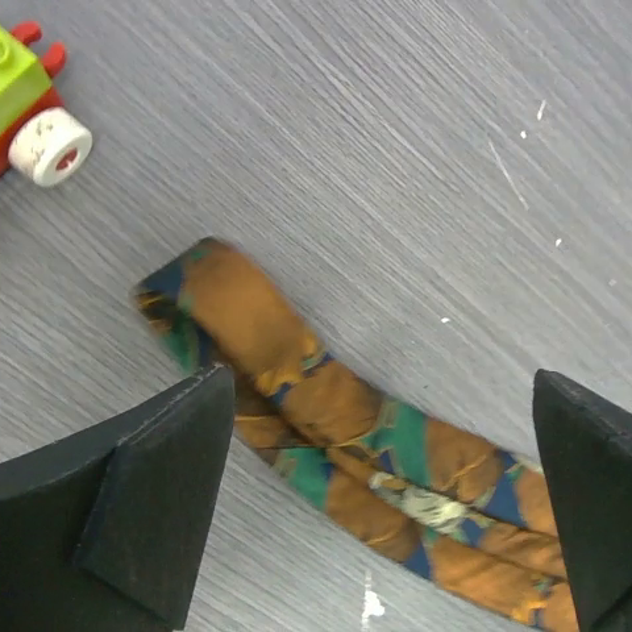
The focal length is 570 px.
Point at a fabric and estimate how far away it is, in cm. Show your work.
Location: (439, 499)
Endpoints: (320, 510), (399, 400)
Size in the image = sqrt((399 - 320)**2 + (510 - 400)**2) = 135 px
Actual size ~ 5.7 cm
Distance = focal length * actual size / size in the image = 570 * 5.7 / 135 = 24.1 cm
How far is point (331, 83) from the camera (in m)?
0.253
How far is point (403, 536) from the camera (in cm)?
24.5
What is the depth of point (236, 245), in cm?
23.5
